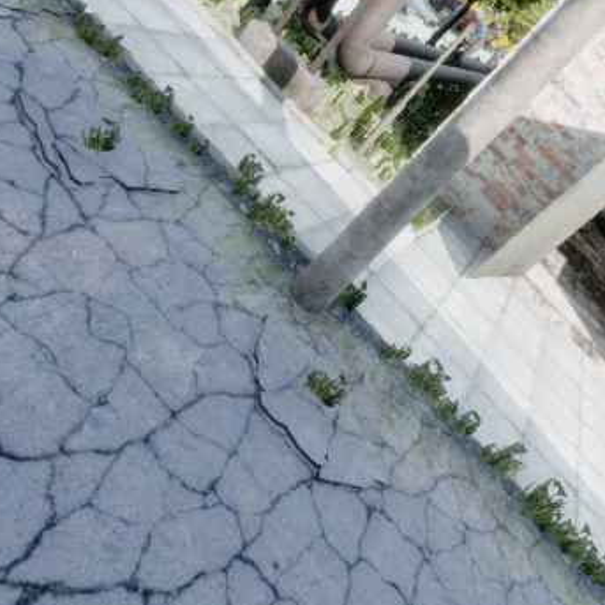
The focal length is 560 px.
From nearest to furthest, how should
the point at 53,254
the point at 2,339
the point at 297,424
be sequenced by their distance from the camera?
1. the point at 2,339
2. the point at 53,254
3. the point at 297,424

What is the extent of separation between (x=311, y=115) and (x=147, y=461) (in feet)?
25.4

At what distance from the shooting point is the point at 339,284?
6.12 metres

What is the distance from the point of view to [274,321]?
19.0 feet

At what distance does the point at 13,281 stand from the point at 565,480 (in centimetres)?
695

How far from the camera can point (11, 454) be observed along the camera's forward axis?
3.71 metres

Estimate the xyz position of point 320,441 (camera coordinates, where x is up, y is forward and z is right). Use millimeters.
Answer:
(-1208, 5246, 193)

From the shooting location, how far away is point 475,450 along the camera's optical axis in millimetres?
6700

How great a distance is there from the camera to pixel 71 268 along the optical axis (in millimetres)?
4798

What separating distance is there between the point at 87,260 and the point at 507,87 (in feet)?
12.8

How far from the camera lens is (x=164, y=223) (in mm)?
5845

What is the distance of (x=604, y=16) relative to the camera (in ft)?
13.6

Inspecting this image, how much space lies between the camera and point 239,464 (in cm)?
461

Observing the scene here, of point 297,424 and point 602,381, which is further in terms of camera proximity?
point 602,381

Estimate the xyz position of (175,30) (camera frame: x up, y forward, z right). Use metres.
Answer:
(4.42, 8.93, -2.02)

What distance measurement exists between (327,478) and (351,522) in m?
0.40

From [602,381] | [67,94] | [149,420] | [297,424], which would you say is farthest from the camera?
[602,381]

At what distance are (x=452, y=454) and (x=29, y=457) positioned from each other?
14.1 ft

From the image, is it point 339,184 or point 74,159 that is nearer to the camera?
point 74,159

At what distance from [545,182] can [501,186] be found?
894 mm

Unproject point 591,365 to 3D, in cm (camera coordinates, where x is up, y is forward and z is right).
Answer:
(-127, 1118, 596)

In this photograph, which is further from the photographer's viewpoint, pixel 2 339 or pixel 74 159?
pixel 74 159

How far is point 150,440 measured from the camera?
430 cm
